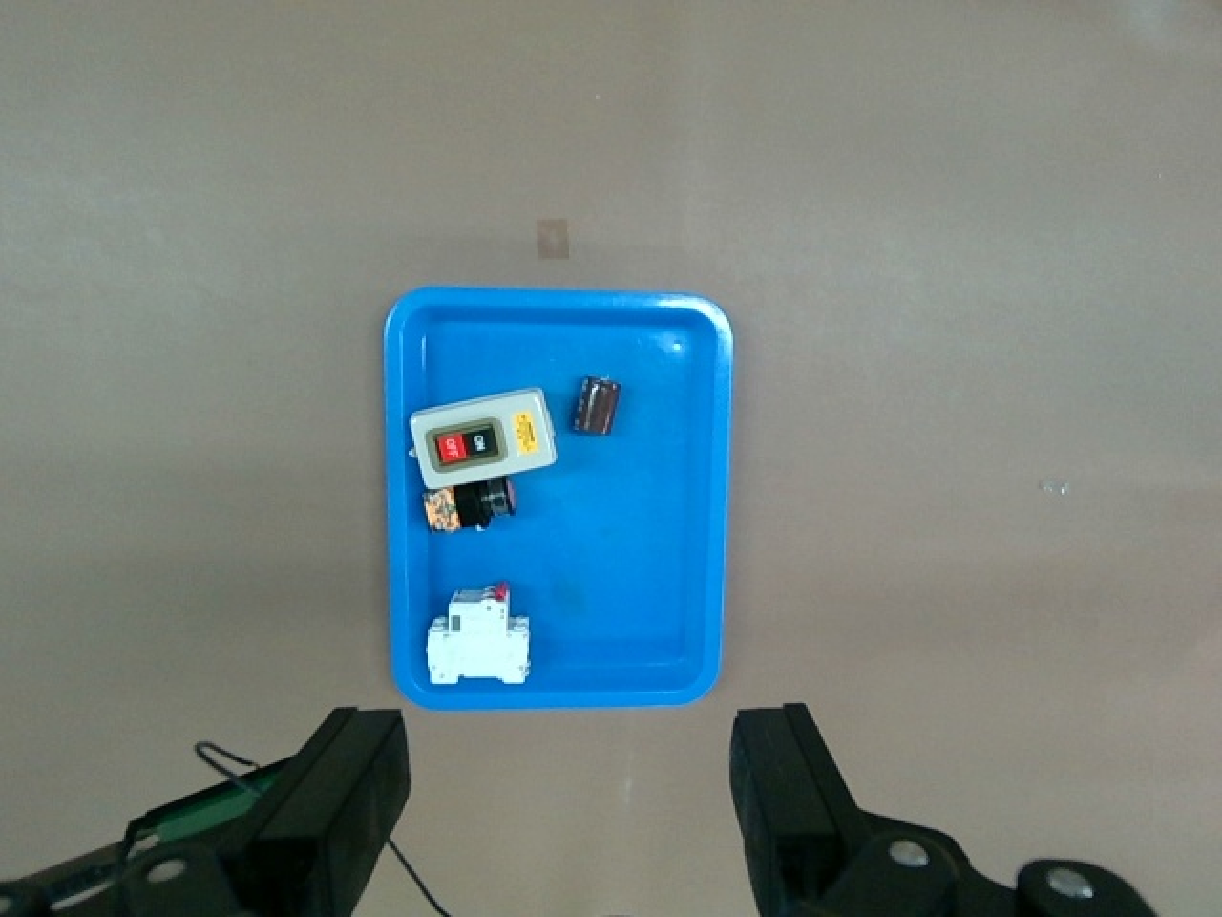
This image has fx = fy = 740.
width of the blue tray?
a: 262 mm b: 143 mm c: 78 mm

a

